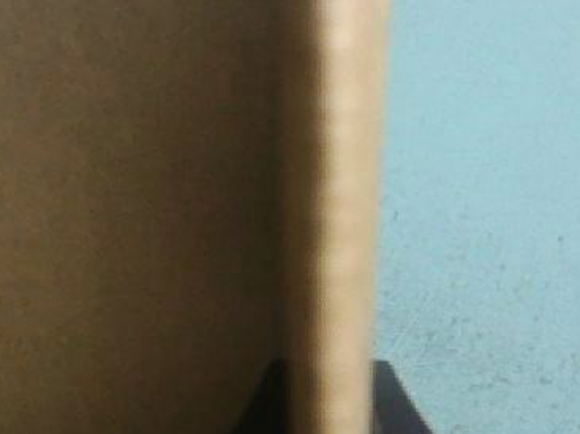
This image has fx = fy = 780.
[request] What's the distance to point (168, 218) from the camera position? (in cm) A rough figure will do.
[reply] Approx. 15 centimeters.
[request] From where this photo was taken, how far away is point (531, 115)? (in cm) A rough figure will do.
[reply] Approx. 40 centimeters.
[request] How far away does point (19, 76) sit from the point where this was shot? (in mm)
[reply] Approx. 145 millimeters.
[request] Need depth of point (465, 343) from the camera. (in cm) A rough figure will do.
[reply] Approx. 36 centimeters.
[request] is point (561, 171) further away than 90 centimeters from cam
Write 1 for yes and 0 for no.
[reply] 0
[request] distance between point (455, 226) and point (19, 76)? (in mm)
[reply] Approx. 266 millimeters.
